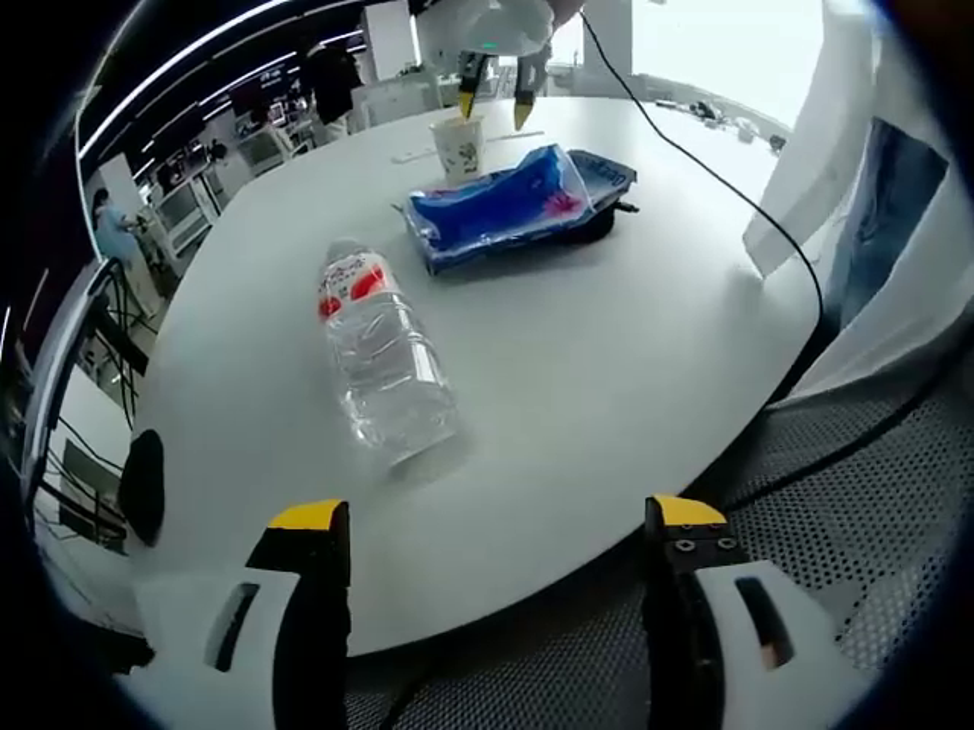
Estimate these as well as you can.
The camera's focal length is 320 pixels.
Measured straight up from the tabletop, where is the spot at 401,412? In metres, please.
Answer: 0.032
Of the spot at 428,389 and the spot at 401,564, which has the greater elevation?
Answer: spot at 428,389
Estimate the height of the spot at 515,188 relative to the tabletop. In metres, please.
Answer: 0.049
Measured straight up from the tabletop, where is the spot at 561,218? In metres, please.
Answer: 0.035
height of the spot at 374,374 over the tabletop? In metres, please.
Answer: 0.043
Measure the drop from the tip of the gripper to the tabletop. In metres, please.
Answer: 0.024
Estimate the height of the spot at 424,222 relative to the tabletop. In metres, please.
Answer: 0.035
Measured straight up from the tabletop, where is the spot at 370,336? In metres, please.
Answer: 0.050
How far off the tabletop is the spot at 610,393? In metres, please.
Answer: 0.000
